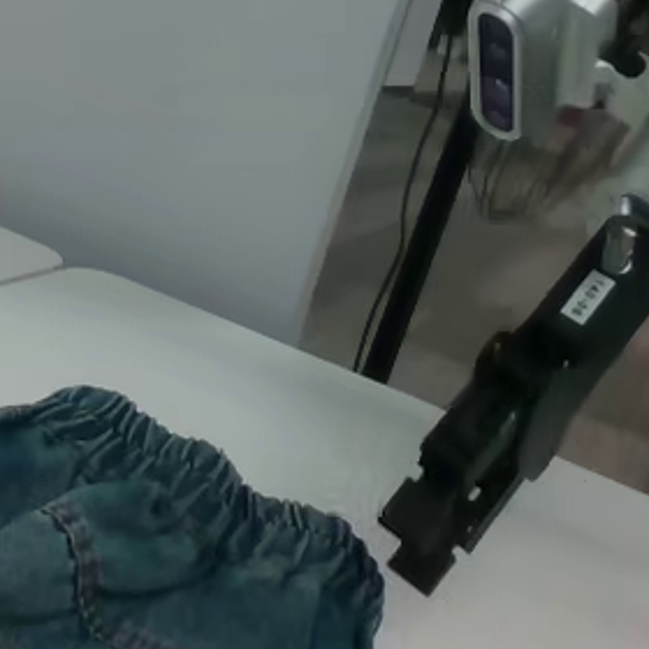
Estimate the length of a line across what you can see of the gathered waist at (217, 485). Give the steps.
True size ≈ 2.6 cm
Edge pixels: (195, 528), (230, 463)
Size in pixels = √((230 − 195)² + (528 − 463)²) = 74 px
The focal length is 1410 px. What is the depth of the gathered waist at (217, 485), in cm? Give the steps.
Distance from the camera = focal length × true size / size in pixels = 1410 × 2.6 / 74 = 49.5 cm
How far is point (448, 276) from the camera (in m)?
4.323
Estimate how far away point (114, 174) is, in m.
0.942
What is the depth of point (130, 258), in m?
0.942
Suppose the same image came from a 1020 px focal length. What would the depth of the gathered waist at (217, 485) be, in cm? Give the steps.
Distance from the camera = focal length × true size / size in pixels = 1020 × 2.6 / 74 = 35.8 cm
